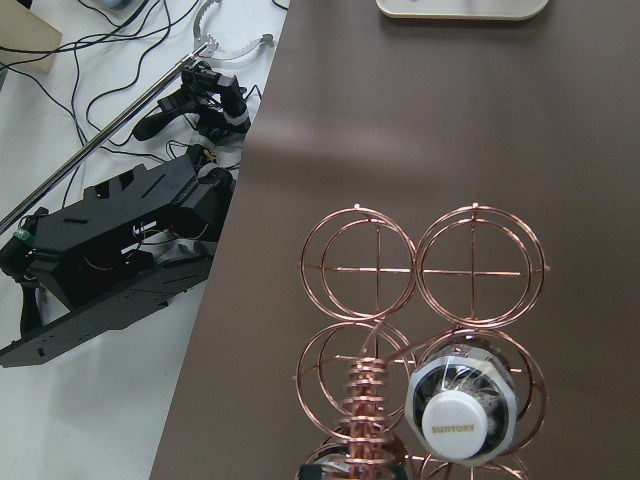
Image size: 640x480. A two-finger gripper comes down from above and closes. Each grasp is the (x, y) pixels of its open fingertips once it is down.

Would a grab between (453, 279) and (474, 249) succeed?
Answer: No

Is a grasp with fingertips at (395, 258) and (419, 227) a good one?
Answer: Yes

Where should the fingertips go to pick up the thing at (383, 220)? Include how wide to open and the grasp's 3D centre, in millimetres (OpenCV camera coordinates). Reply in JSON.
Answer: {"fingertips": [[393, 246], [407, 222]], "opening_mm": 34, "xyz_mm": [98, -10, 568]}

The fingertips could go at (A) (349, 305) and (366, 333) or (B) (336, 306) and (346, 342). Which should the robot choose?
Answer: A

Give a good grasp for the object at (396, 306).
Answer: [[359, 308], [368, 331]]

